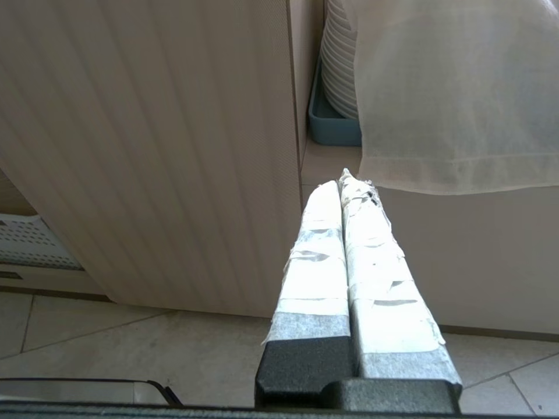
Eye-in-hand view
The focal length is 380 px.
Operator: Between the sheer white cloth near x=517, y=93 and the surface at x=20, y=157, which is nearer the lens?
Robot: the sheer white cloth near x=517, y=93
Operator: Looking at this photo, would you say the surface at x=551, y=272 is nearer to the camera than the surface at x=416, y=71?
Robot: no
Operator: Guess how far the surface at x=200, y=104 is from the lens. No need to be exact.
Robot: 38 cm
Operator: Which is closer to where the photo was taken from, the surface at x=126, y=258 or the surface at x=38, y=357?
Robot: the surface at x=126, y=258
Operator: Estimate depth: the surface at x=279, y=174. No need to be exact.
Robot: 43 cm
